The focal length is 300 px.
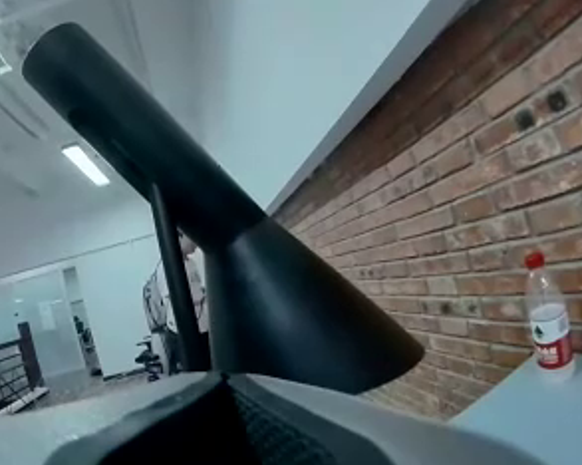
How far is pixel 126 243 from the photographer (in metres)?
4.211

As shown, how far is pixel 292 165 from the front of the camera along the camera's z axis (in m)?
1.189

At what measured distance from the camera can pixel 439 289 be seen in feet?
2.739

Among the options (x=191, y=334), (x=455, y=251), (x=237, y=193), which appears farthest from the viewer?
(x=455, y=251)

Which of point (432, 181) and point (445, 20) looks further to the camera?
point (432, 181)

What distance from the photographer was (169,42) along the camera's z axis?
2.097 metres

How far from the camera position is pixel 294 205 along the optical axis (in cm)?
167.6

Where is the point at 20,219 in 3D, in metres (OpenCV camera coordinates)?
(-4.420, -0.210, 3.689)

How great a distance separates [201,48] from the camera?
194.4 centimetres

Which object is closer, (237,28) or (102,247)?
(237,28)

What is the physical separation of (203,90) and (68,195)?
3.354 meters

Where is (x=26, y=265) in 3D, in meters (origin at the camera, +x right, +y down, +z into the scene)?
(-4.250, 0.571, 3.674)

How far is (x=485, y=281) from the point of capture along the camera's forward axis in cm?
68.0

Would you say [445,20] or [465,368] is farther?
[465,368]

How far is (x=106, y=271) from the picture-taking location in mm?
4082

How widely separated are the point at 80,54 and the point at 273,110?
3.783 feet

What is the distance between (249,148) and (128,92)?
1597mm

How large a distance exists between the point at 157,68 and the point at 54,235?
11.325ft

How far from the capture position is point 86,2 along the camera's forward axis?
59.19 inches

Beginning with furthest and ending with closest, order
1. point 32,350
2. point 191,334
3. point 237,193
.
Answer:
1. point 32,350
2. point 237,193
3. point 191,334

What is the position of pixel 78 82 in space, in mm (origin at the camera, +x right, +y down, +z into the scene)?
(-100, -75, 112)

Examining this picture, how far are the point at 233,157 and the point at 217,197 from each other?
2.050m
